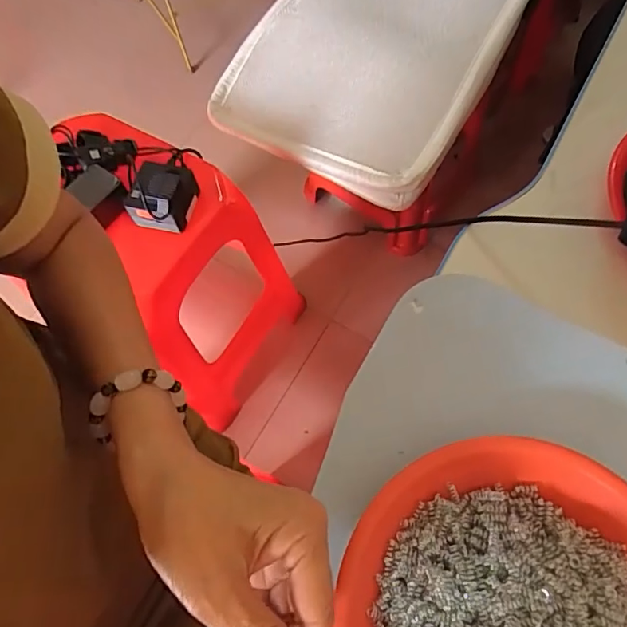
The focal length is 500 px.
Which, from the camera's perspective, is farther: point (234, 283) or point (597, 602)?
point (234, 283)

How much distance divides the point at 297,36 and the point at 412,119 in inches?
8.79

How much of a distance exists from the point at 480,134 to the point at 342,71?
57.5 cm

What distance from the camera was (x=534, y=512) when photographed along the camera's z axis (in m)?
0.29

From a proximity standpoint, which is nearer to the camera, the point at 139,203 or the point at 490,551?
the point at 490,551

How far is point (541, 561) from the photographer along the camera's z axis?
262 mm

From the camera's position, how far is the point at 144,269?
0.68 metres

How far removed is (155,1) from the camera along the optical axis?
1.30 m

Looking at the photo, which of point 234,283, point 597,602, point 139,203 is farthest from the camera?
point 234,283

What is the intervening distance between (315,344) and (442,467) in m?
0.79

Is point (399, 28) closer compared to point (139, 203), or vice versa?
point (139, 203)

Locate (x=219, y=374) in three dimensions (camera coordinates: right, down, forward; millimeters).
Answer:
(-160, 104, 865)

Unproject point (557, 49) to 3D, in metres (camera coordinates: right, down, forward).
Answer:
(0.611, -0.663, 1.205)

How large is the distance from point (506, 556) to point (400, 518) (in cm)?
5.9

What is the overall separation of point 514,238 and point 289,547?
0.33 metres

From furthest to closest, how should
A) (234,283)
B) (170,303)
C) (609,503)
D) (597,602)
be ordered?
1. (234,283)
2. (170,303)
3. (609,503)
4. (597,602)

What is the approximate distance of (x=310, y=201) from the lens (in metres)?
1.18

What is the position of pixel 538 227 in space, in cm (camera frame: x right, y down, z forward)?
(19.4, -7.4, 41.8)

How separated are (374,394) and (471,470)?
0.07 metres

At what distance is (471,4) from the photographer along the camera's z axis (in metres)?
0.76

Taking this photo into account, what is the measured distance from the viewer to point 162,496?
0.773 feet

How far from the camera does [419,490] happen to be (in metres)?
0.29

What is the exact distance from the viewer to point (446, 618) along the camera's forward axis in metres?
0.26
